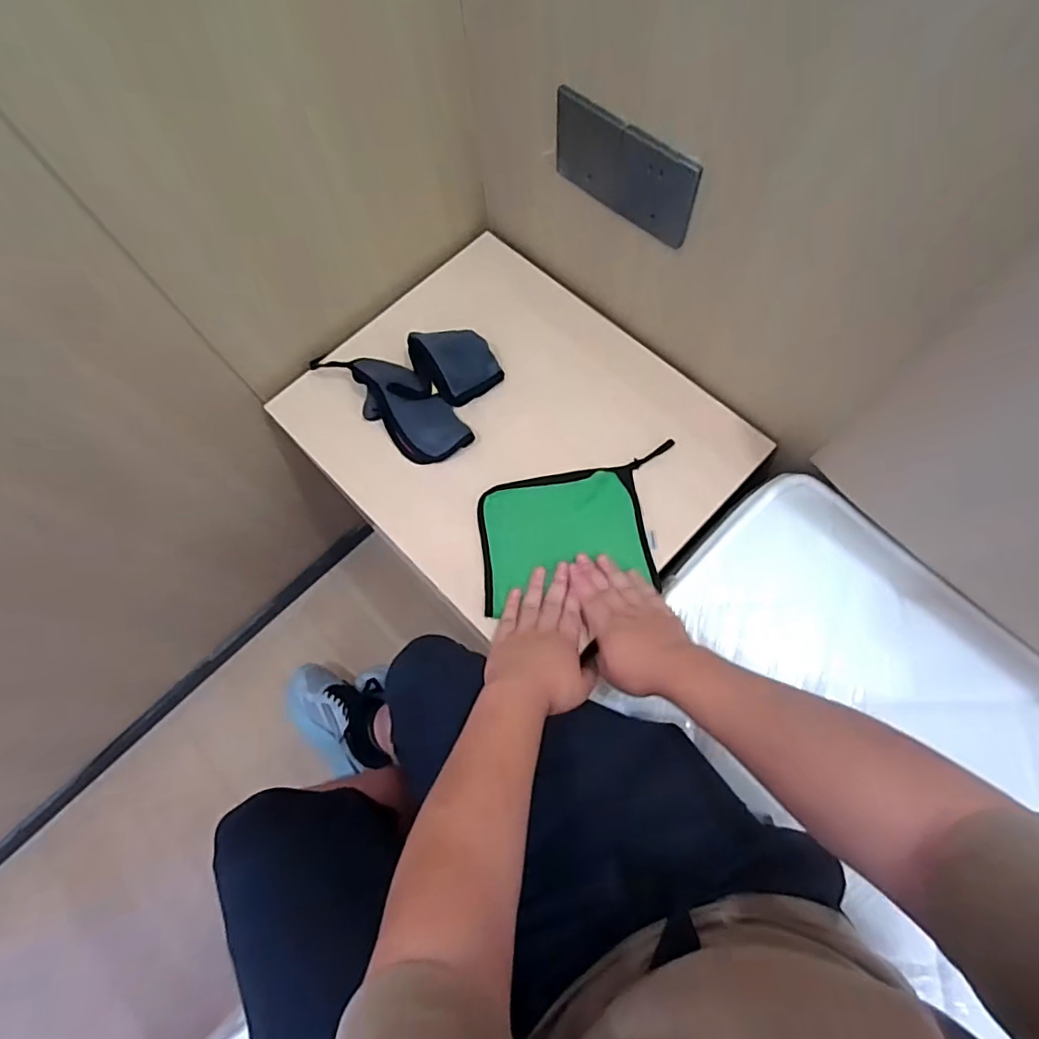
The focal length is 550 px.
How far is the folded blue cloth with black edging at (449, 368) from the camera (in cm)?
68.0
